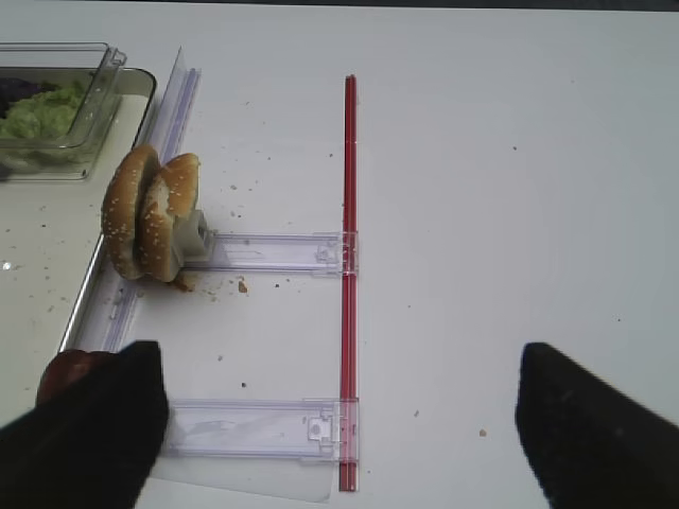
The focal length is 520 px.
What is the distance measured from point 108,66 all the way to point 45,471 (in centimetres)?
48.8

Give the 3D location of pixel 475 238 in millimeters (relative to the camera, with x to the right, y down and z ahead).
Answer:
(109, 0, 423)

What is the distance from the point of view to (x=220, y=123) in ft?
1.64

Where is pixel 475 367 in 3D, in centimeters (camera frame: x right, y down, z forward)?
(9.1, 8.9, 35.6)

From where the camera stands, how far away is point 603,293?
394mm

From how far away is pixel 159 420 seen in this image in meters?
0.12

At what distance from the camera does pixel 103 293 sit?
0.39 metres

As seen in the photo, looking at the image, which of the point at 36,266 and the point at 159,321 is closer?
the point at 159,321

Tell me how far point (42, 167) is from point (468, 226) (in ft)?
1.21

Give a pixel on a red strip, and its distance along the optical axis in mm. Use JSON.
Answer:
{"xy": [347, 266], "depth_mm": 404}

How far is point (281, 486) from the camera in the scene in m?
0.31

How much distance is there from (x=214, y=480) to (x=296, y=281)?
5.74 inches

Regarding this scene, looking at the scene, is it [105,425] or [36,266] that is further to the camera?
[36,266]

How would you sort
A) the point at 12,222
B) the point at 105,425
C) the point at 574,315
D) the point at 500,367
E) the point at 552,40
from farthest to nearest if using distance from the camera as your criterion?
the point at 552,40
the point at 12,222
the point at 574,315
the point at 500,367
the point at 105,425

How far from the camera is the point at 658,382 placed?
0.35m

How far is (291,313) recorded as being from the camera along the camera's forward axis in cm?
37.9

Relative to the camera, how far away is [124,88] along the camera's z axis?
514 millimetres

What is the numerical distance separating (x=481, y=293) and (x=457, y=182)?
113 mm
